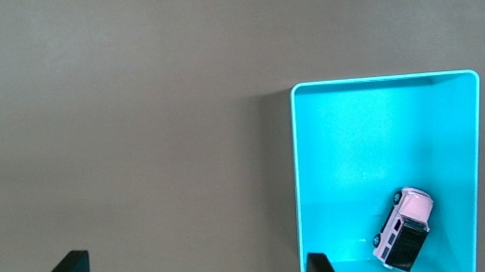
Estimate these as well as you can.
How long is the pink jeep toy from one end to the other? Tell me briefly. Answer: 0.130 metres.
What is the depth value of the pink jeep toy? Tell me briefly. Answer: The pink jeep toy sits about 0.556 metres away.
Camera distance of the teal bin? Tell me briefly. Answer: It's about 0.588 metres away.
